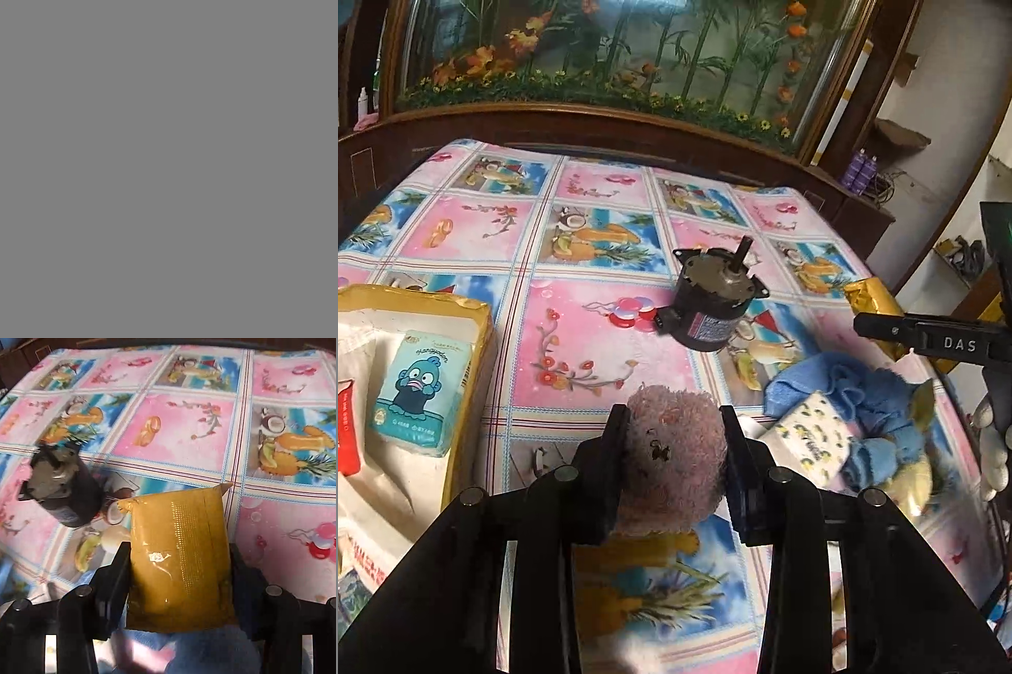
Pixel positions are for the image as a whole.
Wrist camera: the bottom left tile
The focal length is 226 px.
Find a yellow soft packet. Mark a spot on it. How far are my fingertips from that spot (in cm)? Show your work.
Where the fingertips would meet: at (180, 551), depth ≈ 12.9 cm
Yellow soft packet: at (181, 556), depth ≈ 8.3 cm
Ahead = object depth - fingertip depth = 8.3 - 12.9 = -4.6 cm
Right of the fingertips ≈ 0.0 cm
Down from the fingertips ≈ -1.1 cm
Straight-line distance = √(ahead² + right² + down²) = √((-4.6)² + 0.0² + (-1.1)²) = 4.7 cm
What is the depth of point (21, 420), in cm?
29.6
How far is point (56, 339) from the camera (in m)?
1.032
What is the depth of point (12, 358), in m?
1.015
